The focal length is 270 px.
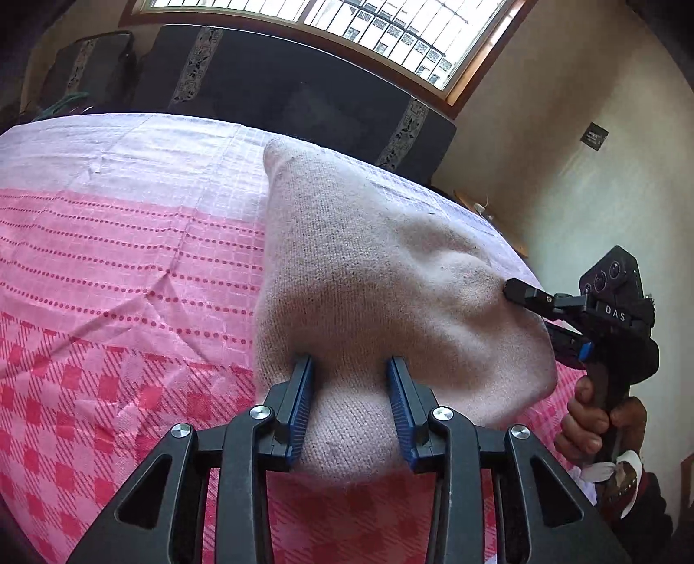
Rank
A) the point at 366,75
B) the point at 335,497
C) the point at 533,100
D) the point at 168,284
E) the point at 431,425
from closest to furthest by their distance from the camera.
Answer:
the point at 431,425
the point at 335,497
the point at 168,284
the point at 366,75
the point at 533,100

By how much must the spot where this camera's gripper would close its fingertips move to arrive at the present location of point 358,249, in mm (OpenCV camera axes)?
(6, -57, 2)

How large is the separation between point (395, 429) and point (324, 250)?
87mm

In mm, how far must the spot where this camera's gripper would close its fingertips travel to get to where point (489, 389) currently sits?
93

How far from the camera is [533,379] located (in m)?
0.16

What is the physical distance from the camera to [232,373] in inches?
4.89

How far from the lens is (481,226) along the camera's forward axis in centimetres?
61.1

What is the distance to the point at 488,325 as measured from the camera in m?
0.17

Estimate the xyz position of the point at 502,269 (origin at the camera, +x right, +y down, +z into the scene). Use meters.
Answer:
(0.309, -0.047, 0.469)

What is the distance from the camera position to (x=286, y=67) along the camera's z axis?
0.77 meters

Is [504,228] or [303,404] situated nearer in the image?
[303,404]

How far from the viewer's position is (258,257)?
18.6cm

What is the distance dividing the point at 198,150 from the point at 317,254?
0.867 feet

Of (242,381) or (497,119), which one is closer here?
(242,381)

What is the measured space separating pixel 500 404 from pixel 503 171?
1.76 m

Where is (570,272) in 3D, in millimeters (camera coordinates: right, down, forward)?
(1244, -118, 1107)

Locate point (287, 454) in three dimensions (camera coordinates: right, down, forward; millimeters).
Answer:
(-18, 48, 68)

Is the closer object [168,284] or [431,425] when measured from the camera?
[431,425]

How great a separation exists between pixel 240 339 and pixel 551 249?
1670 millimetres

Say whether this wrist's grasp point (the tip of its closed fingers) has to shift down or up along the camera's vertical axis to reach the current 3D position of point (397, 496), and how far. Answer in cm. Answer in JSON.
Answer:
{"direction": "down", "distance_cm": 7.9}

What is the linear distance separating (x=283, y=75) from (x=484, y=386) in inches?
46.77

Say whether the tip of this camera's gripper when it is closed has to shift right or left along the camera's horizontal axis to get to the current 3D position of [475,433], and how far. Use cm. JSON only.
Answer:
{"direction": "right", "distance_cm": 3.9}

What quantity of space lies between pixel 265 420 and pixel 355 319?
6.1 centimetres

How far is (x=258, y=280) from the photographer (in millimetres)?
173

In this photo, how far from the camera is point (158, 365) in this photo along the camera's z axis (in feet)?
0.35

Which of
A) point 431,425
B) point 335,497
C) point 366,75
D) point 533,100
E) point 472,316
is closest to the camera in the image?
point 431,425

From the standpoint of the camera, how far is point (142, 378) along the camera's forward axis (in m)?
0.10
